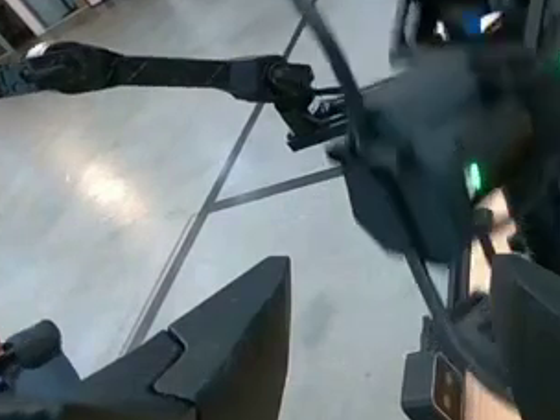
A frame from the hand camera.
### i need the depth for the spot at (157, 188)
A rough figure will do.
It's 3.3m away.

### How far does the spot at (109, 177) lie from the point of view of this shot? A rough figure will do.
Around 3.8m.

### What's the depth to the spot at (98, 286)? A rough figure will do.
Estimated at 2.9m.

### Can you estimate how far the spot at (109, 177) is from the spot at (293, 365)? A rough figure will do.
It comes to 2.3m.

